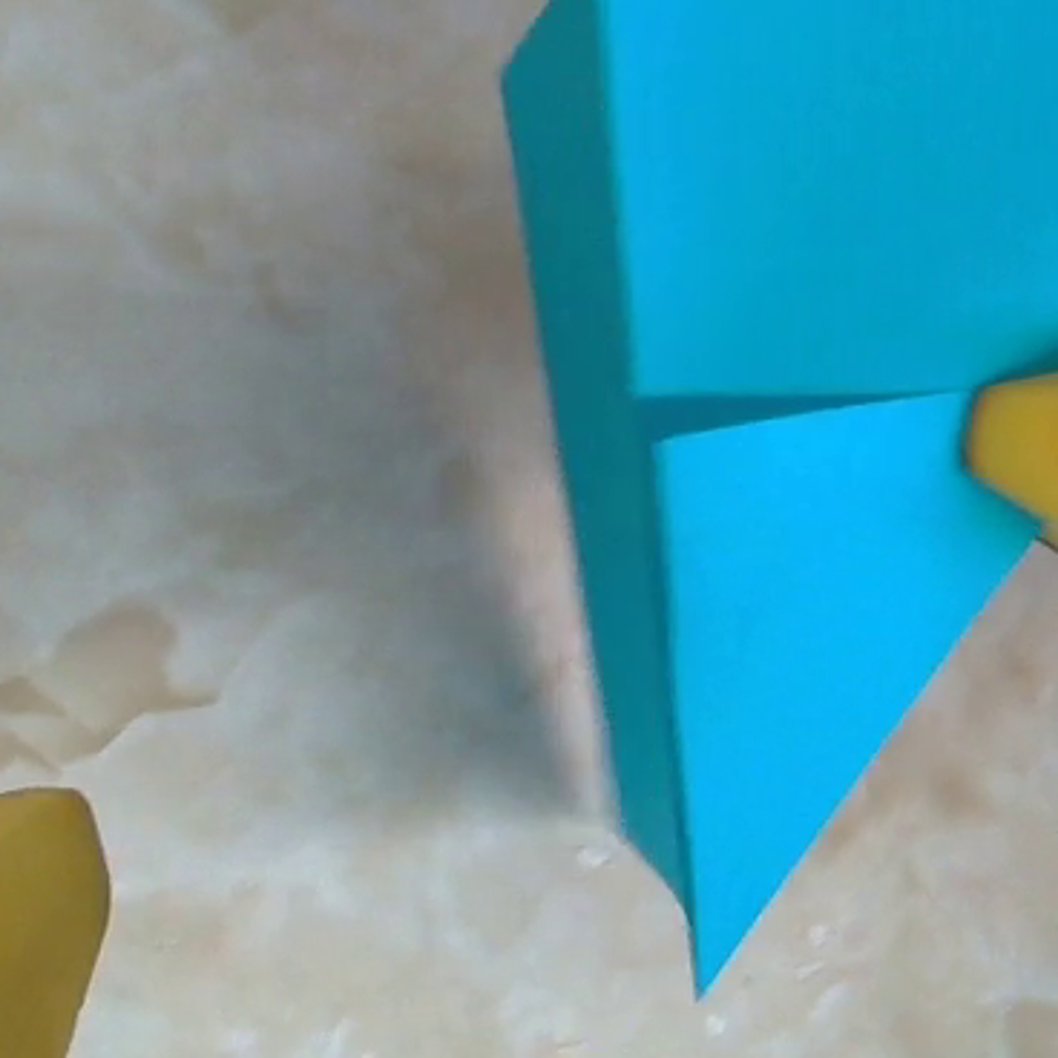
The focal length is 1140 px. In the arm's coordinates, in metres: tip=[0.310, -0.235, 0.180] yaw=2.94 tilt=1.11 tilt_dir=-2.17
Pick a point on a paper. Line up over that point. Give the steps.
Paper: at (843, 165)
Spot straight below the gripper: (49, 972)
Error right in the image ~ 0.063 m
Error up in the image ~ 0.121 m
Image right, in the arm's axes = (cos(yaw), sin(yaw)) = (cos(2.94), sin(2.94)) = (-0.980, 0.200)
Image up, in the arm's axes = (-sin(yaw), cos(yaw)) = (-0.200, -0.980)
Move = error right * image right + error up * image up = 0.063 * (-0.980, 0.200) + 0.121 * (-0.200, -0.980) = (-0.086, -0.106) m
Goal = tip + move = (0.310, -0.235) + (-0.086, -0.106) = (0.224, -0.341) m
Length of the move = sqrt((-0.086)**2 + (-0.106)**2) = 0.136 m
Lined up before the move (within 0.02 m)? 0.136 >= 0.02, so no
